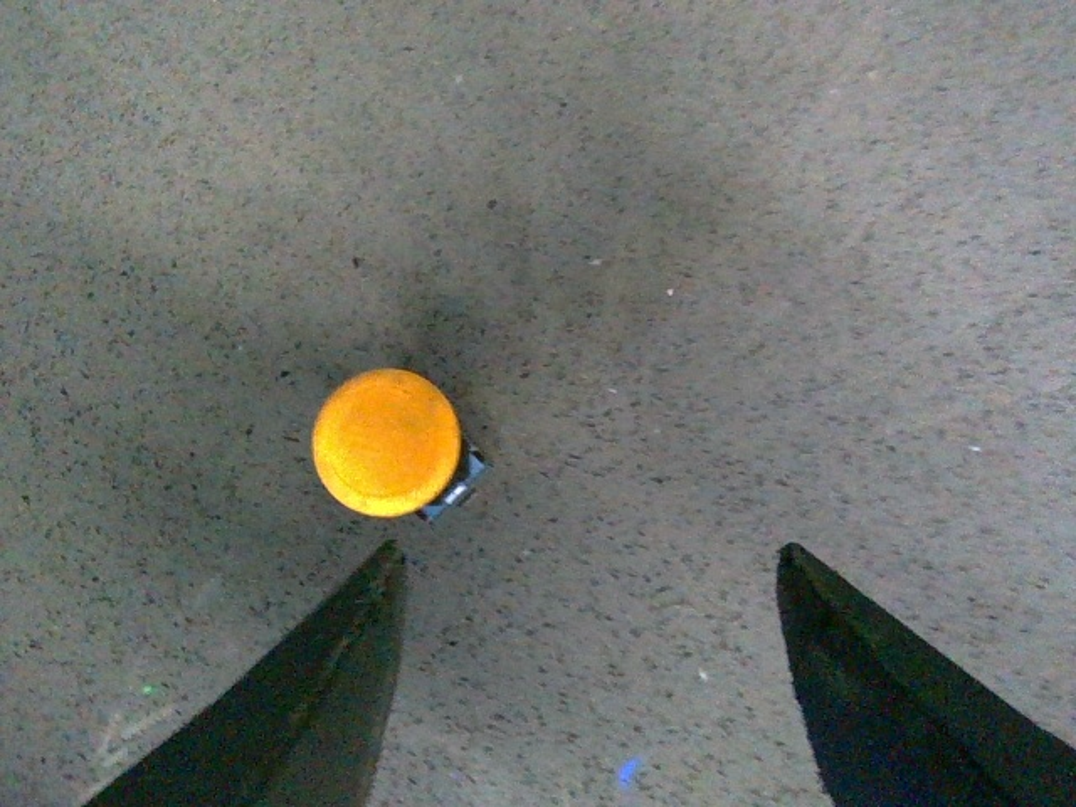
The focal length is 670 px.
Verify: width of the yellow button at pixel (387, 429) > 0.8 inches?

Yes.

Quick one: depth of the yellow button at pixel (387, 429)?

6.5 inches.

